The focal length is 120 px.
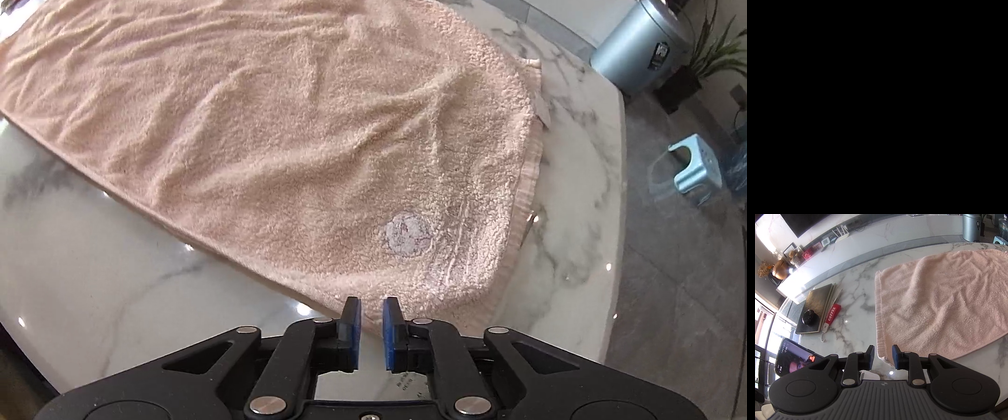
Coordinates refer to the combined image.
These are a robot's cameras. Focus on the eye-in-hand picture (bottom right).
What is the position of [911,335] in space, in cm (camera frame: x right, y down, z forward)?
(6.2, 3.5, 25.3)

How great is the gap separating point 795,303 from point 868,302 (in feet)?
5.382

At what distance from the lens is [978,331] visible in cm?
20.1

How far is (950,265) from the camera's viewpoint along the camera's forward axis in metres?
0.310

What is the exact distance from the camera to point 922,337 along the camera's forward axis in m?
0.243

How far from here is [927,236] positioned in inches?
43.21

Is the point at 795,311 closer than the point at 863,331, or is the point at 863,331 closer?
the point at 863,331

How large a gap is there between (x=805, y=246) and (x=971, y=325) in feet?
6.583

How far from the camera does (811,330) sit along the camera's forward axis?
332mm

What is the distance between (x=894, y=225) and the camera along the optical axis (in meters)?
0.999

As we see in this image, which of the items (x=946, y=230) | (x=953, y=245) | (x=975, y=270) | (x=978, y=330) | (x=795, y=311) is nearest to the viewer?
(x=978, y=330)

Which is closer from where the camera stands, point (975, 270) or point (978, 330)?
point (978, 330)

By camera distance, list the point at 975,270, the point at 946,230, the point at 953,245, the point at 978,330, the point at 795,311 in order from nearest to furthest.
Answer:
1. the point at 978,330
2. the point at 975,270
3. the point at 953,245
4. the point at 946,230
5. the point at 795,311

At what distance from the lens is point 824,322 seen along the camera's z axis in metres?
0.352

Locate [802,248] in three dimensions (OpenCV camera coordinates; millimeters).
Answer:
(-1215, -1065, 1227)

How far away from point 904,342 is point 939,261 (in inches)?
11.63

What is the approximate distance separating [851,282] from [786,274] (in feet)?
6.101

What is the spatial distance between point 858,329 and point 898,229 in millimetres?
1292

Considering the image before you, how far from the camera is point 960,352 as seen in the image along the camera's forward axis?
0.200 meters

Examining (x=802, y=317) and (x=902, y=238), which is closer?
(x=802, y=317)

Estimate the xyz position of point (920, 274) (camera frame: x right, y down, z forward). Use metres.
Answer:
(0.108, -0.132, 0.317)

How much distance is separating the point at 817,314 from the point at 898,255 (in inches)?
14.48

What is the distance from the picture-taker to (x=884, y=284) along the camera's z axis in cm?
35.0
